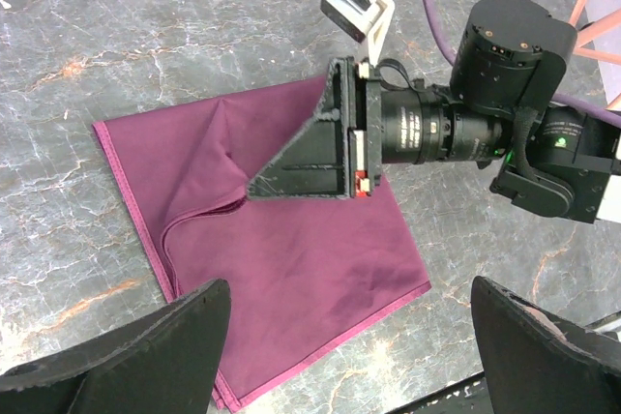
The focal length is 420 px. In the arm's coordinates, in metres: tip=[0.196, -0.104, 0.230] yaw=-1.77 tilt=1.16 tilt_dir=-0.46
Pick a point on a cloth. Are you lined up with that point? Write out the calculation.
Cloth: pixel (317, 260)
Going straight down, the gripper lands at: (208, 306)
Gap right in the image ~ 0.099 m
Gap up in the image ~ 0.044 m
Image right, in the arm's axes = (cos(yaw), sin(yaw)) = (cos(-1.77), sin(-1.77)) = (-0.198, -0.980)
Image up, in the arm's axes = (-sin(yaw), cos(yaw)) = (0.980, -0.198)
Move = gap right * image right + gap up * image up = 0.099 * (-0.198, -0.980) + 0.044 * (0.980, -0.198) = (0.024, -0.106) m
New position = tip + move = (0.196, -0.104) + (0.024, -0.106) = (0.220, -0.210) m
Distance to move = sqrt(0.024**2 + (-0.106)**2) = 0.109 m
Lined up (within 0.02 m)? 0.109 >= 0.02, so no
